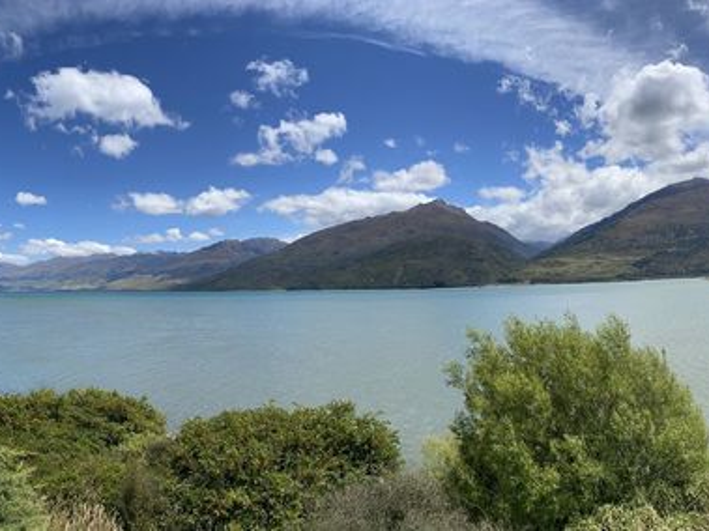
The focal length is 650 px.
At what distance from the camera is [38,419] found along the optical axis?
949 inches

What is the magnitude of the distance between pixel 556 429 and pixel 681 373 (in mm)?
33989

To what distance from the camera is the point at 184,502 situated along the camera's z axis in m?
15.7

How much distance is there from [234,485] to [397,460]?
4.84m

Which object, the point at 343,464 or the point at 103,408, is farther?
the point at 103,408

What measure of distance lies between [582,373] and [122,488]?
1175 cm

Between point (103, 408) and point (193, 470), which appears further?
point (103, 408)

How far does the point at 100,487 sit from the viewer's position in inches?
640

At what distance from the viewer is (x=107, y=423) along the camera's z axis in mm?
25066

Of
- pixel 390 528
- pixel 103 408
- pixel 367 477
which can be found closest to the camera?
pixel 390 528

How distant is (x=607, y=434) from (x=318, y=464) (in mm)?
7168

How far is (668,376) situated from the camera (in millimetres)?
16529

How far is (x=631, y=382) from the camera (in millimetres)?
16149

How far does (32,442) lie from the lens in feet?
71.4

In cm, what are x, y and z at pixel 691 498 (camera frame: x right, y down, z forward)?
(776, 539, 1521)

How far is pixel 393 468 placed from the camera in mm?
18115

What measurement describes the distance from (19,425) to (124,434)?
11.9ft

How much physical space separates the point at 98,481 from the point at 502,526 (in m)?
10.1

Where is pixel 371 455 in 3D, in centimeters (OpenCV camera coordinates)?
(45, 524, 1798)

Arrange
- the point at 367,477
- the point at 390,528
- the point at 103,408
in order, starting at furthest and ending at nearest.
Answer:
1. the point at 103,408
2. the point at 367,477
3. the point at 390,528

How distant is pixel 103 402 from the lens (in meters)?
26.2

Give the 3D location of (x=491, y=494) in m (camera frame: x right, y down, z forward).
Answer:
(3.32, 5.59, 15.96)
